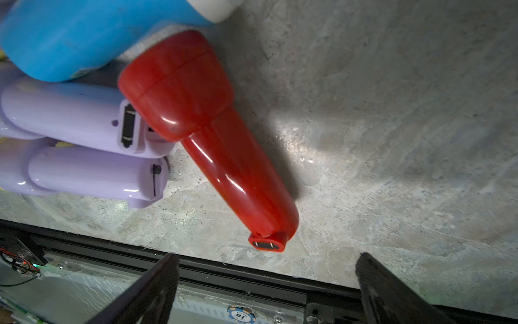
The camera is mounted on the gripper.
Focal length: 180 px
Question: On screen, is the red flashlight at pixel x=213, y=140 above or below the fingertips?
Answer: above

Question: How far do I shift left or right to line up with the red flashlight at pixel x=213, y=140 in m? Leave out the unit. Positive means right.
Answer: -0.026

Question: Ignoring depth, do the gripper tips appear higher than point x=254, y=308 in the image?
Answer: yes

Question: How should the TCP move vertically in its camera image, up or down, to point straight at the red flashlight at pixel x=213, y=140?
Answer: up

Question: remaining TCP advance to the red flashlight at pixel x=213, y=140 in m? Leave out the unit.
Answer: 0.023

